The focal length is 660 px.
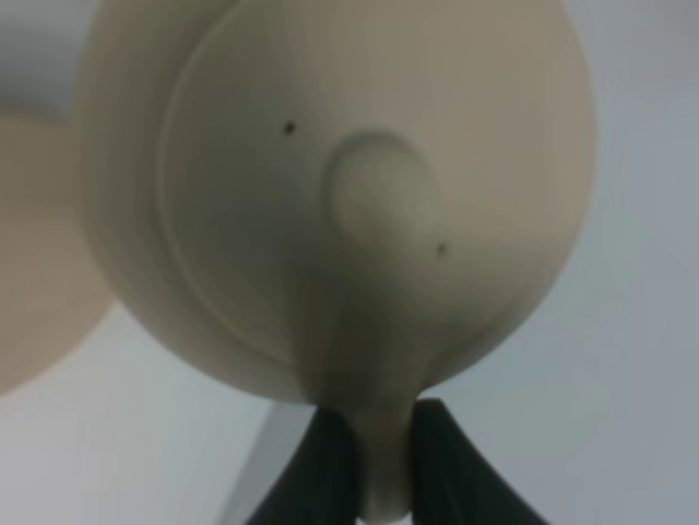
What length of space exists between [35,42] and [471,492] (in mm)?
146

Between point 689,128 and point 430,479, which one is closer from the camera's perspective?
point 430,479

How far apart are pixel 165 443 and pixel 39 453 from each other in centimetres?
8.4

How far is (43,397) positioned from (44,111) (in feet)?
0.402

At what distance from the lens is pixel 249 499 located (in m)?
0.508

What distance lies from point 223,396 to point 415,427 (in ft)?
0.899

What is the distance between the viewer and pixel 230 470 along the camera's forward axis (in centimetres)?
44.6

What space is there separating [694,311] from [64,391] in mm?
288

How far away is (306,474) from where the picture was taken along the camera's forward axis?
0.092 metres

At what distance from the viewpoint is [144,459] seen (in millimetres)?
342

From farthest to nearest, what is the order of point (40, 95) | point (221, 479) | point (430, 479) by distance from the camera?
point (221, 479) → point (40, 95) → point (430, 479)

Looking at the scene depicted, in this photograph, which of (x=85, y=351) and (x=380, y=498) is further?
(x=85, y=351)

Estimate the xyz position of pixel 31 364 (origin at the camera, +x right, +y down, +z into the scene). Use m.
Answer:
(-0.111, 0.034, 0.233)

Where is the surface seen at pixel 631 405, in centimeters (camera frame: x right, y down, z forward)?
(15.0, 7.3, 35.1)

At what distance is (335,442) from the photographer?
3.91 inches

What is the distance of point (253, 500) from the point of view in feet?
1.691

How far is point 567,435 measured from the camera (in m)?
0.366

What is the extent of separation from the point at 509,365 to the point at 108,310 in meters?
0.213

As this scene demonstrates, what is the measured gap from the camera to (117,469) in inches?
12.89

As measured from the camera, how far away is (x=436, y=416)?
10.9 centimetres

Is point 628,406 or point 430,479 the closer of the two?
point 430,479

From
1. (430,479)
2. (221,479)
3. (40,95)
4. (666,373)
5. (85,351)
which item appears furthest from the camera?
(221,479)

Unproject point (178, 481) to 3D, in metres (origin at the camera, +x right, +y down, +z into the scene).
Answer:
(-0.099, 0.127, 0.392)
